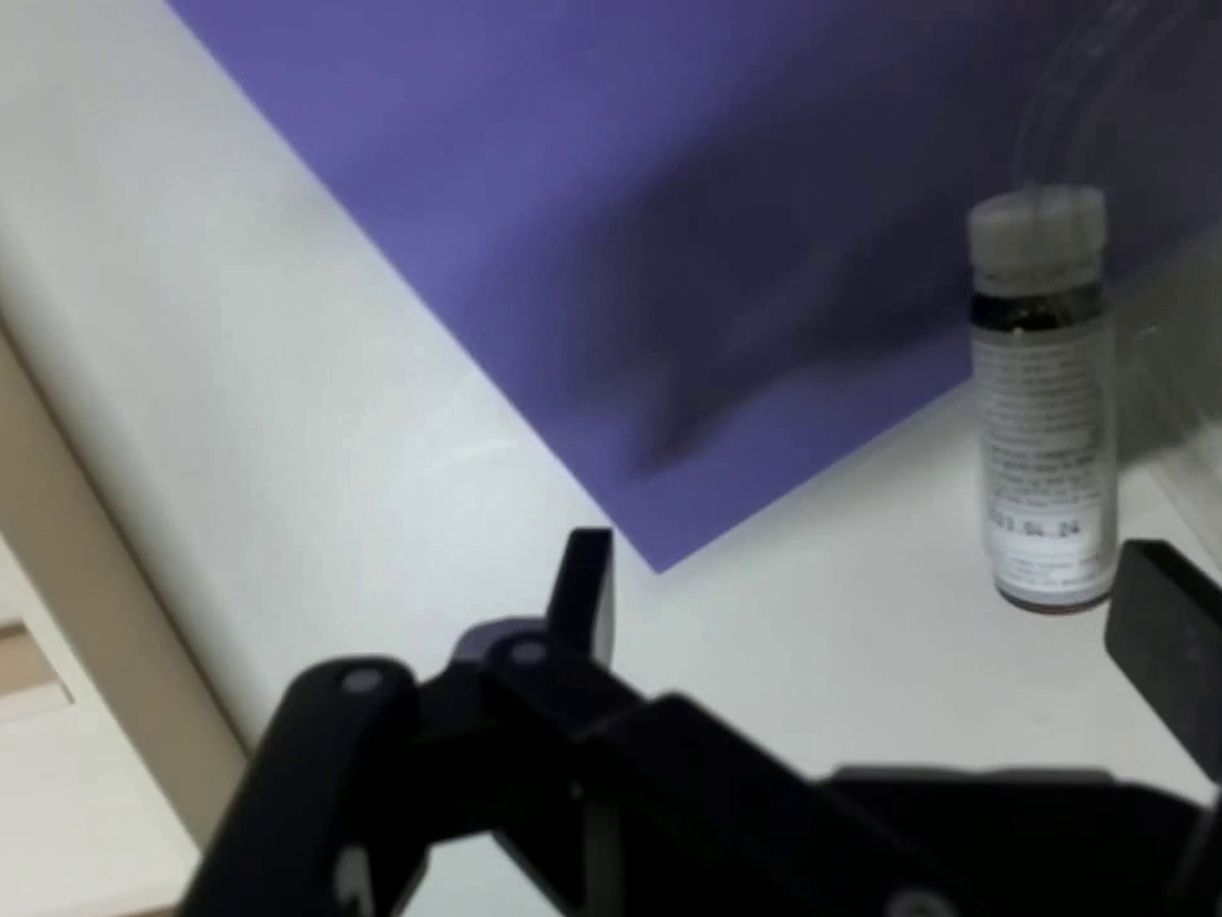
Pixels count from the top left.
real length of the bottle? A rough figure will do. roughly 3 inches
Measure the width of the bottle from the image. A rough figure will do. roughly 1 inch
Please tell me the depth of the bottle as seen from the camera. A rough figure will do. roughly 7 inches
